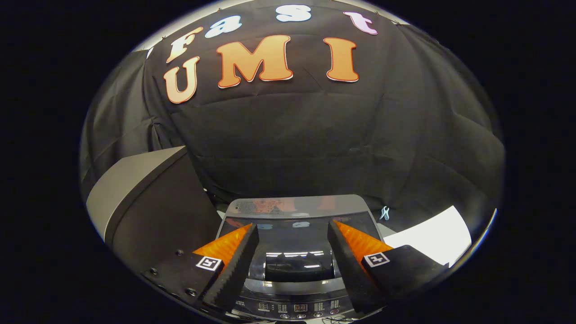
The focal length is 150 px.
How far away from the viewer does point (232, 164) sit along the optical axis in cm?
88.3

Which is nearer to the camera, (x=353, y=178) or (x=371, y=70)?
(x=371, y=70)

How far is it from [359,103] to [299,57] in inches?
15.08

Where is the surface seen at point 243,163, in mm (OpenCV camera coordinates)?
(-304, -4, 868)

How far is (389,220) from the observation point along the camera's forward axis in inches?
40.22

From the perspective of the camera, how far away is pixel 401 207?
3.028 feet

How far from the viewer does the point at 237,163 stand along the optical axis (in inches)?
34.32

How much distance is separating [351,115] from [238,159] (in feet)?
2.305

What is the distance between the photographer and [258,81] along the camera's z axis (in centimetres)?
55.5

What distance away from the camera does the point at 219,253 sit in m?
0.078

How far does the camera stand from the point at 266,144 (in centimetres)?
77.0

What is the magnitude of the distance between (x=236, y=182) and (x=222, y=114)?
558 mm

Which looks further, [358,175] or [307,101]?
[358,175]

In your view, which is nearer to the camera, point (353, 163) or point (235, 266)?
point (235, 266)

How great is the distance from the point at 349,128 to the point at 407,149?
0.460m

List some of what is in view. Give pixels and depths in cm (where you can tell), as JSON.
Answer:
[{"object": "small pale blue clip", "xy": [384, 213], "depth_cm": 104.1}, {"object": "dark recessed handle", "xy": [299, 270]}, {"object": "white sheet", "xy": [432, 238]}, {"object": "washing machine", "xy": [297, 207]}]

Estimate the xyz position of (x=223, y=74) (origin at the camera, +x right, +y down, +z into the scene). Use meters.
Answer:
(-0.336, -0.506, 0.515)

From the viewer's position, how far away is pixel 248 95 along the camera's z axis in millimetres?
601
